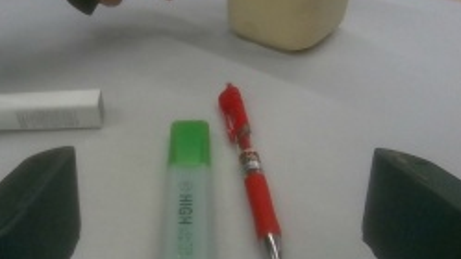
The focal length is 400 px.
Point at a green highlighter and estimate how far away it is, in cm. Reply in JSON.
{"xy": [187, 217], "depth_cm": 19.0}
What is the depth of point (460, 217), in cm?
7.3
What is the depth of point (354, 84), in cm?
29.4
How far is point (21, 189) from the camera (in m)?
0.07
